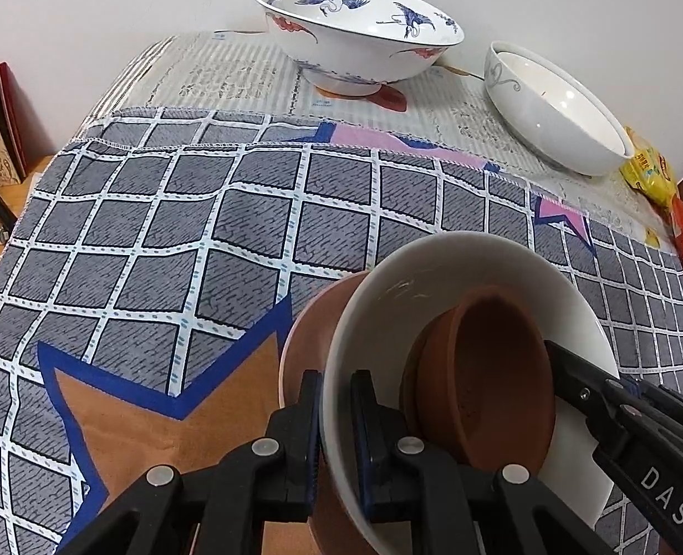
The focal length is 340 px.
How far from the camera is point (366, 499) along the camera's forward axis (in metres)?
0.064

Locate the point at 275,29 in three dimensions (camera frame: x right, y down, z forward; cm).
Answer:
(-4.8, -18.7, 20.4)

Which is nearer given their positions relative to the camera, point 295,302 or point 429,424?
point 429,424

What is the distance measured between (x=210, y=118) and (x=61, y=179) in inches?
4.65

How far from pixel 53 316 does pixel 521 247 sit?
0.213m

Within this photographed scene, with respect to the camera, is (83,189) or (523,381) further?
(83,189)

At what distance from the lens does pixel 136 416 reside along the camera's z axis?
0.360 feet

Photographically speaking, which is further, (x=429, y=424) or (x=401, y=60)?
(x=401, y=60)

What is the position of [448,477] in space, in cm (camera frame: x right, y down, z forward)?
(2.4, 4.4, 6.3)

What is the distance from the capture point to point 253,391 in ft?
0.440

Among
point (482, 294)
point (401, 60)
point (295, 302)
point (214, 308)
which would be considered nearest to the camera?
point (482, 294)

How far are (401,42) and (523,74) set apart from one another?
0.818 ft

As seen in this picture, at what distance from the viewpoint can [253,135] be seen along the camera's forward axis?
8.43 inches

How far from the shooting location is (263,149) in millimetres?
197

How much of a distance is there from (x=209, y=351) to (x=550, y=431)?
143 mm

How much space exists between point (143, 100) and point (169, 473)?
0.281 metres

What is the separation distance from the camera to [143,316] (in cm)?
13.0

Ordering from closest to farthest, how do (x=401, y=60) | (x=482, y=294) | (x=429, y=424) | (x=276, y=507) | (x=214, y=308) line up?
(x=276, y=507), (x=429, y=424), (x=482, y=294), (x=214, y=308), (x=401, y=60)

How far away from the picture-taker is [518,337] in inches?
4.67

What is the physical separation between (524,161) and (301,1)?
0.270 m

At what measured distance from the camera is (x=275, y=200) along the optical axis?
175 mm

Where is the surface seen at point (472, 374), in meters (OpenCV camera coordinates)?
(0.051, 0.038, 0.123)

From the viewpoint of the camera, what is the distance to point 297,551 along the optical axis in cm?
11.2
